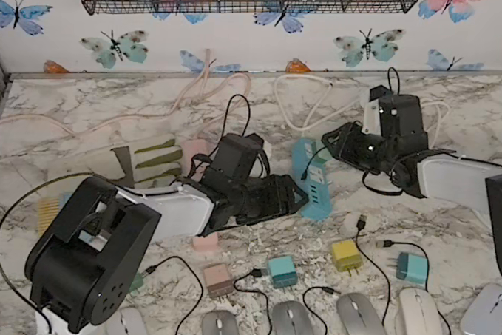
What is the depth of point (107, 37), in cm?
119.7
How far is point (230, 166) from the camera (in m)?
0.813
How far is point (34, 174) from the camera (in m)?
1.070
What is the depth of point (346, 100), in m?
1.186
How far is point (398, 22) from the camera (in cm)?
117.3
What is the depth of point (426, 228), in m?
0.997
